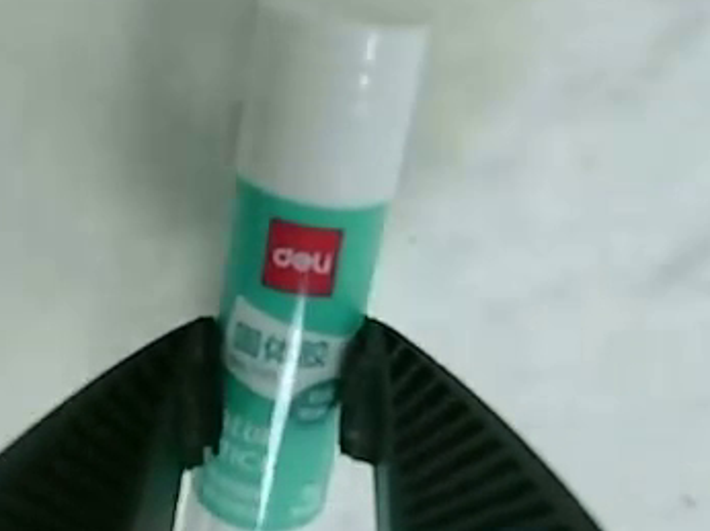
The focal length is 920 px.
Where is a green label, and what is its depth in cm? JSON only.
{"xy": [300, 265], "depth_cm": 12.0}
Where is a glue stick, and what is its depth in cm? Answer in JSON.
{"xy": [333, 76], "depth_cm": 11.0}
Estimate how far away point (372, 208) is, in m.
0.12
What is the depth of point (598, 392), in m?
0.16
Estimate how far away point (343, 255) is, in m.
0.12
